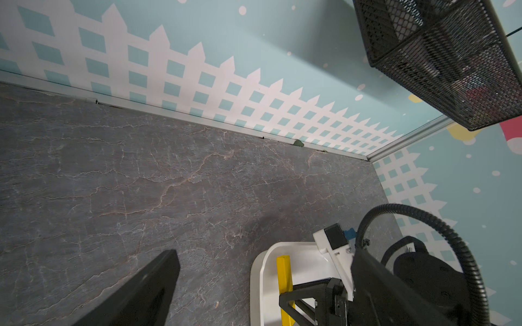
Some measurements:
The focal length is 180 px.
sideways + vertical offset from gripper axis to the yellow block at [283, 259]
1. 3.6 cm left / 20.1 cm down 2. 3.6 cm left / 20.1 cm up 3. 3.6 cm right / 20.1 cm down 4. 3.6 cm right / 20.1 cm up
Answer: 3.
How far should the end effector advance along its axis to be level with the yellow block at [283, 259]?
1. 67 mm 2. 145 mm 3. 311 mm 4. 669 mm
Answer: 2.
